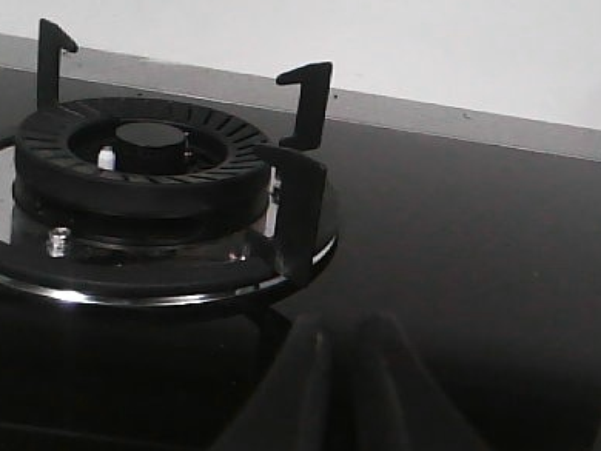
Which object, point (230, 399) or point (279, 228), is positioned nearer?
point (230, 399)

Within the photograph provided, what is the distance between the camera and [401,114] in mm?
544

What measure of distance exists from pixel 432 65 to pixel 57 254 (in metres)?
0.369

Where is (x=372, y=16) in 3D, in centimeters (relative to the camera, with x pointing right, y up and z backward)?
(5.3, 15.7, -55.5)

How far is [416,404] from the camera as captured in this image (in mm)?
88

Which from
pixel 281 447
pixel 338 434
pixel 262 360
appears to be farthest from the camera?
pixel 262 360

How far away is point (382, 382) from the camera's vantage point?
0.093 metres

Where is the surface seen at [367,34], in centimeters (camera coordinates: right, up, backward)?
(5.0, 14.4, -56.1)

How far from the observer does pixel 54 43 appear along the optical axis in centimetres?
37.8

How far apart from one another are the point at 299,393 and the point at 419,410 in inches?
0.55

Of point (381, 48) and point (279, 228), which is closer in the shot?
point (279, 228)

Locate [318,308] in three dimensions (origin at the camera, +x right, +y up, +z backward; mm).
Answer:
(7, -31, -287)

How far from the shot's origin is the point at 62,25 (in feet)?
1.883

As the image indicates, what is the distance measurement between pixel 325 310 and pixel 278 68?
12.91 inches

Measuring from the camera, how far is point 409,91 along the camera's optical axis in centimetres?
58.0

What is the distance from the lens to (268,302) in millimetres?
282

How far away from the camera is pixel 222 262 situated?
288 millimetres

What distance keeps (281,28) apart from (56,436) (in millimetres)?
407

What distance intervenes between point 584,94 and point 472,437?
1.793ft

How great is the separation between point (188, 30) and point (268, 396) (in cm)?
51.3

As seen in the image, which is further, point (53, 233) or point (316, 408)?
point (53, 233)

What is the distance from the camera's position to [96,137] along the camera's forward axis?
0.342 metres

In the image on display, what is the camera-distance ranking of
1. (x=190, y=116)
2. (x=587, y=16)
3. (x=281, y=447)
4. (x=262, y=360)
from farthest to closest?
(x=587, y=16) → (x=190, y=116) → (x=262, y=360) → (x=281, y=447)
